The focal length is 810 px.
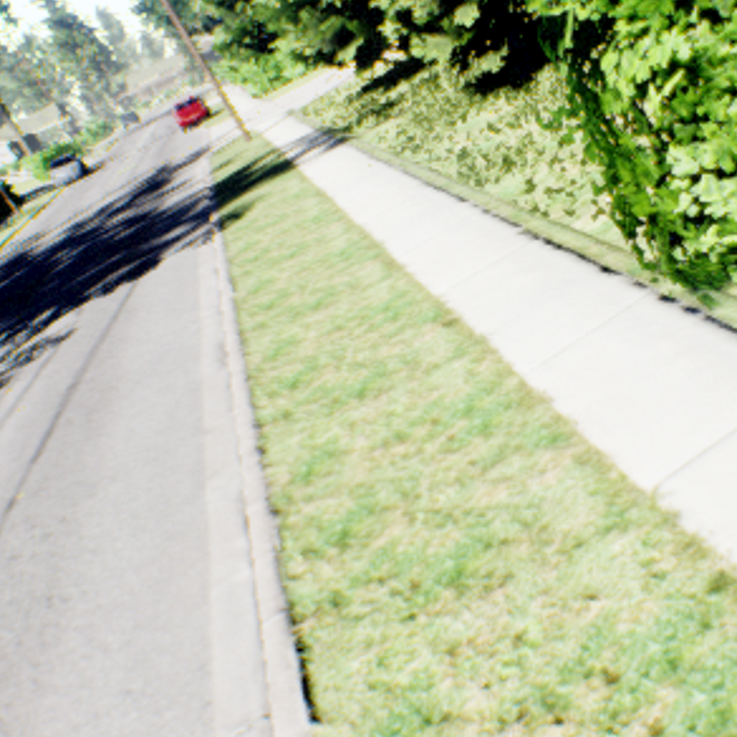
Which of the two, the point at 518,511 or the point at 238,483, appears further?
the point at 238,483

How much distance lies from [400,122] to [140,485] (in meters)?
12.2

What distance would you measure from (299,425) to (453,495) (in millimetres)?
2247

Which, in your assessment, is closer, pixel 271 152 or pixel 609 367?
pixel 609 367

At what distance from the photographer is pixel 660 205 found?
15.6 feet

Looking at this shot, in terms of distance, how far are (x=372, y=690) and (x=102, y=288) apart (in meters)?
14.4

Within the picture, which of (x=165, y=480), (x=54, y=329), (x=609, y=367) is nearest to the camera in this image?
(x=609, y=367)

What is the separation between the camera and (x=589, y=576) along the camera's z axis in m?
3.84

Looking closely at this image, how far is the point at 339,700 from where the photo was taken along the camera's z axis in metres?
4.15

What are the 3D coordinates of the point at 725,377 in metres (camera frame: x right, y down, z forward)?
(2.07, 0.06, 4.44)

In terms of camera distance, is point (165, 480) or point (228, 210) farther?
point (228, 210)

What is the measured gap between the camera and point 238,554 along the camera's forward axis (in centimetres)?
601

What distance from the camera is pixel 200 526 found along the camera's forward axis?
664 centimetres

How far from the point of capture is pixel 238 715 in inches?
184

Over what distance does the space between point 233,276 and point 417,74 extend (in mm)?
13828

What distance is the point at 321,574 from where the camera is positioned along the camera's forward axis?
506cm

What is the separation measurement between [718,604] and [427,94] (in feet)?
57.8

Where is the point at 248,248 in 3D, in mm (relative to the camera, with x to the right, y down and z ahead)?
(-1828, -1983, 13523)

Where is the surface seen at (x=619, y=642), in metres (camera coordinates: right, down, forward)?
(1.08, 1.15, 3.45)

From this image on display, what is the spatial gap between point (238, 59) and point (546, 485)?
4683cm

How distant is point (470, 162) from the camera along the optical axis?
11730 millimetres

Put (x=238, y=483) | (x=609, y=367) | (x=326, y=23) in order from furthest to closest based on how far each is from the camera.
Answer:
(x=326, y=23), (x=238, y=483), (x=609, y=367)

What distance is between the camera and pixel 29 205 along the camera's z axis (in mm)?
51767
